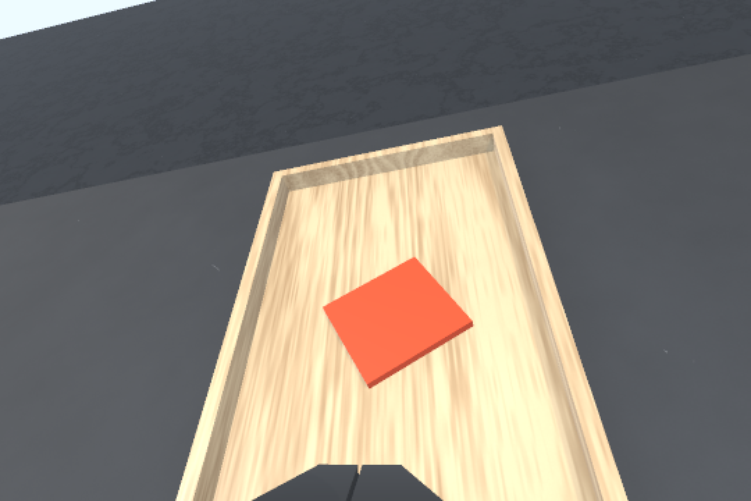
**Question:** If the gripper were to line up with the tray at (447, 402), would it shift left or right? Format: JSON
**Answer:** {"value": "right"}

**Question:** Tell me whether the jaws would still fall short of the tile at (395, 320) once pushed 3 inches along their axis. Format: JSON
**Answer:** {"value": true}

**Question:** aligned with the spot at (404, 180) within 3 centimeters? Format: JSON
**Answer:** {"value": false}

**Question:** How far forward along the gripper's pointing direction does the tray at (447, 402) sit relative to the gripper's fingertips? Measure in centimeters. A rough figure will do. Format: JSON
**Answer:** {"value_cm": 10}

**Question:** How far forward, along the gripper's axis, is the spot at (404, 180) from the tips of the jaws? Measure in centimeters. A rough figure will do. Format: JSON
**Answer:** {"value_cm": 23}

